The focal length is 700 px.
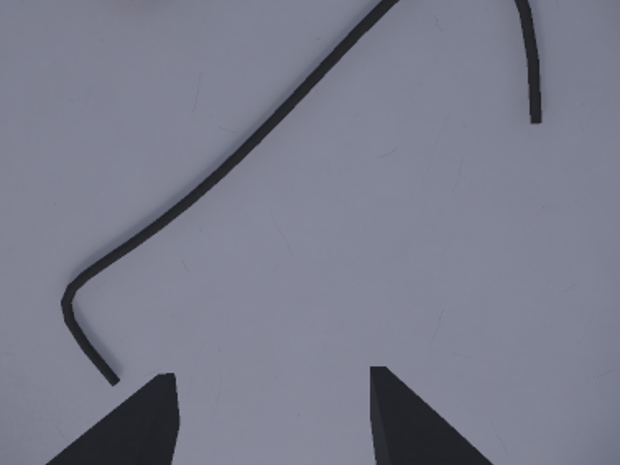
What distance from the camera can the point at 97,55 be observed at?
0.942 feet

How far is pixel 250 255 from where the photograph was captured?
317 millimetres

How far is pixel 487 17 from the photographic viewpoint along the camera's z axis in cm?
28.2

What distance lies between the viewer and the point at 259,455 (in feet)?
1.159

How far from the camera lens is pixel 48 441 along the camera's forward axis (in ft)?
1.150

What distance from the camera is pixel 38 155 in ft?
0.989

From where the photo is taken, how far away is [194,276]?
0.321m

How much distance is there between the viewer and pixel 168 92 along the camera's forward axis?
29.2cm
